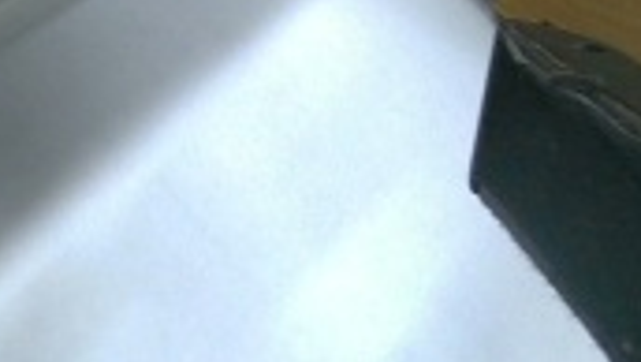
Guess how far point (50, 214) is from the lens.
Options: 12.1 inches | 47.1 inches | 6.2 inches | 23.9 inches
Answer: 6.2 inches
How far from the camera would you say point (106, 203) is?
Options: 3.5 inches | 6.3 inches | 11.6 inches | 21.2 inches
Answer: 6.3 inches
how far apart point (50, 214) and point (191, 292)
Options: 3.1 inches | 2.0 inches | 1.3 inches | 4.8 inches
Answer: 1.3 inches
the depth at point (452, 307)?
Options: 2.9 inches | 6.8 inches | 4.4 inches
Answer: 6.8 inches
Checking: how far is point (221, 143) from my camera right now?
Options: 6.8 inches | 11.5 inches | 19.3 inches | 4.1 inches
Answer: 6.8 inches
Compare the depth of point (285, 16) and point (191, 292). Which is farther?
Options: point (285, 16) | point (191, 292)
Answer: point (285, 16)
